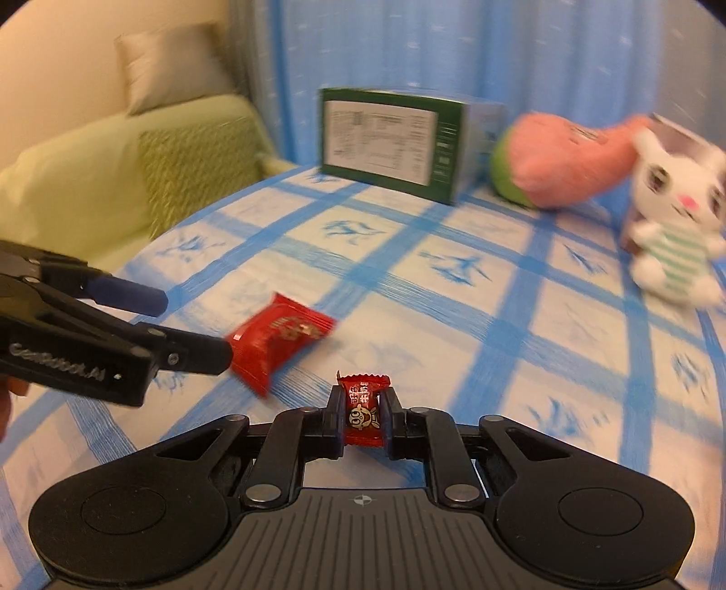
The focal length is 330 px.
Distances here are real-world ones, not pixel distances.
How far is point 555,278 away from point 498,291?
0.069 m

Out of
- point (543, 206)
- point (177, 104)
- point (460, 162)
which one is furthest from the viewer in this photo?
point (177, 104)

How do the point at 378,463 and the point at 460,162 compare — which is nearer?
the point at 378,463

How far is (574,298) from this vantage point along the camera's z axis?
25.0 centimetres

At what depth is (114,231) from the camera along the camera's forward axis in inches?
35.13

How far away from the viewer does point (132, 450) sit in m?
0.150

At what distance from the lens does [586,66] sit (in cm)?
39.8

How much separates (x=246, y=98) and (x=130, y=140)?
1.667 feet

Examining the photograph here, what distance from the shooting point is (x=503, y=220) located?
1.166 feet

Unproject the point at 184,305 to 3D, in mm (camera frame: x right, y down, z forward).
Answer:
(-138, -7, 241)

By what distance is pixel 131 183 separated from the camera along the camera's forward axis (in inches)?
33.72

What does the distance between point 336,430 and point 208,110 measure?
1240 millimetres

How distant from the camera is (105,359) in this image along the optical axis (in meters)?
0.075

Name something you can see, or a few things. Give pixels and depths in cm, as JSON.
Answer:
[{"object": "small red candy", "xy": [363, 410], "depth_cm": 12.9}]

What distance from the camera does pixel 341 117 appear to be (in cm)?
38.3

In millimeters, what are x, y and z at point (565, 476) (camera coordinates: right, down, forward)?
(42, 33, 55)

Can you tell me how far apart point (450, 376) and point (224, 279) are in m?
0.190

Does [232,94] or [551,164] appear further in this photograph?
[232,94]
